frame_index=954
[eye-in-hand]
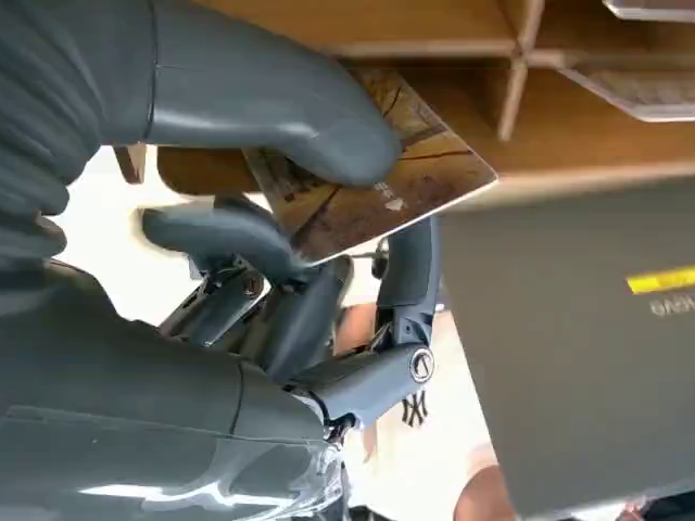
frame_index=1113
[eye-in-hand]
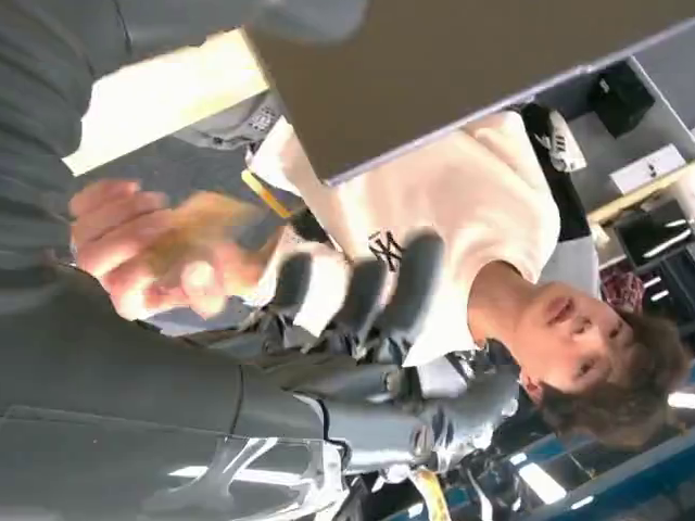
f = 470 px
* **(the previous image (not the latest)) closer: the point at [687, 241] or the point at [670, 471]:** The point at [670, 471]
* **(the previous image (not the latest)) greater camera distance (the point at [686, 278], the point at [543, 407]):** The point at [686, 278]
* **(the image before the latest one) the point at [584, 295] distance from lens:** 0.35 metres
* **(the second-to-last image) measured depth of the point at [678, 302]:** 0.34 metres
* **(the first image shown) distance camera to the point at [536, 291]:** 0.36 metres
